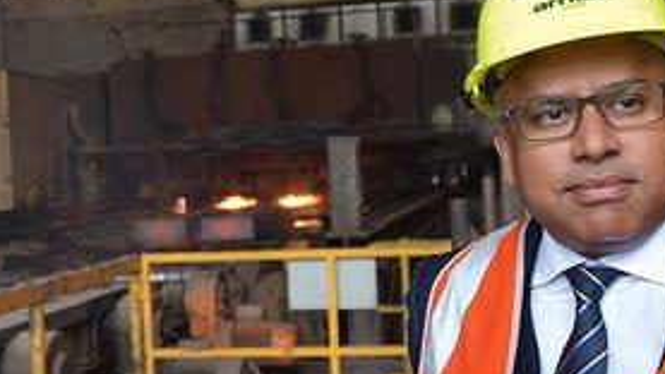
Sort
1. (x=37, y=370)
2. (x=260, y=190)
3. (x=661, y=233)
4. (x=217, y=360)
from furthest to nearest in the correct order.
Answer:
1. (x=260, y=190)
2. (x=217, y=360)
3. (x=37, y=370)
4. (x=661, y=233)

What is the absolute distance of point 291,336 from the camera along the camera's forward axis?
24.4ft

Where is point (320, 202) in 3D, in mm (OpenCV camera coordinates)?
(-135, 184, 11682)

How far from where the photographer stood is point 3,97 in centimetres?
2119

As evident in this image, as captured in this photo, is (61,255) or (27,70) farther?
(27,70)

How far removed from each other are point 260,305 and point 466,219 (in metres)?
1.95

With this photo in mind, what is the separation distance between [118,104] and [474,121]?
198 inches

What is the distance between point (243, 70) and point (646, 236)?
13240 mm

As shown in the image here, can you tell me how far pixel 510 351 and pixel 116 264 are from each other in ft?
16.0

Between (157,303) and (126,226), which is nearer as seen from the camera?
(157,303)

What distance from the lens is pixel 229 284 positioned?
28.5ft

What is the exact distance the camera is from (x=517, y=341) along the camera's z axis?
1.44 metres

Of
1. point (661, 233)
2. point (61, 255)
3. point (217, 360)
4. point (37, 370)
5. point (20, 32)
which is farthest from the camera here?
point (20, 32)

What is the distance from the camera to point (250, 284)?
917 centimetres

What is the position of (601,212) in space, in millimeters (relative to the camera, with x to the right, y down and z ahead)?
(369, 35, 1403)

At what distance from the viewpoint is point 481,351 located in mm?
1466

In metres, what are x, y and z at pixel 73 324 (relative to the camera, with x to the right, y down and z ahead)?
(-1.65, 0.88, 6.51)

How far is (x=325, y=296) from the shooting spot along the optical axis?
22.0ft

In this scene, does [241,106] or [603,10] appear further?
[241,106]

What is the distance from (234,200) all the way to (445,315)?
11438 mm

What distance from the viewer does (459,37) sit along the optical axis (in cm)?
1518

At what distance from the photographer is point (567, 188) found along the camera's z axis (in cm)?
143

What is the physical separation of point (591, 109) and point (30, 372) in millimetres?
4489
